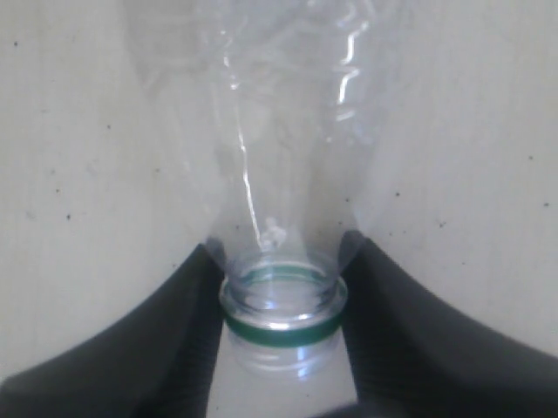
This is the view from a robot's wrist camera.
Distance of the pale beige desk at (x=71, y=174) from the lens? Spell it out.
Fourteen centimetres

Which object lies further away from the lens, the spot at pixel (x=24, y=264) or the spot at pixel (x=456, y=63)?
The spot at pixel (x=24, y=264)

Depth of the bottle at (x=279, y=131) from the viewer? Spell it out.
Twelve centimetres

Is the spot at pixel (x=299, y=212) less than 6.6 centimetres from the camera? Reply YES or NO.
NO

